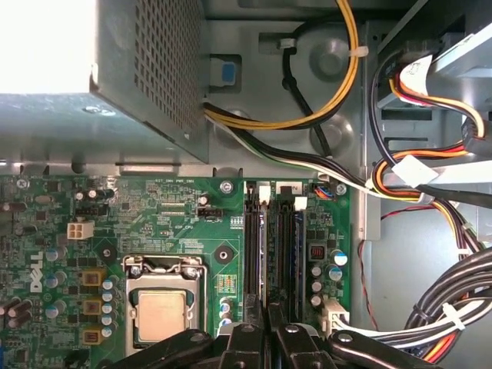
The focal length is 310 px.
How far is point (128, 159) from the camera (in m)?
0.176
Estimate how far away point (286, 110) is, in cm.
20.5
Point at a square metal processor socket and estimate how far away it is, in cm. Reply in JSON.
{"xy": [161, 309], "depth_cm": 18.9}
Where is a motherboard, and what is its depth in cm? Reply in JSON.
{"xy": [117, 264], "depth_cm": 19.4}
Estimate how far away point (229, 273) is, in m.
0.194
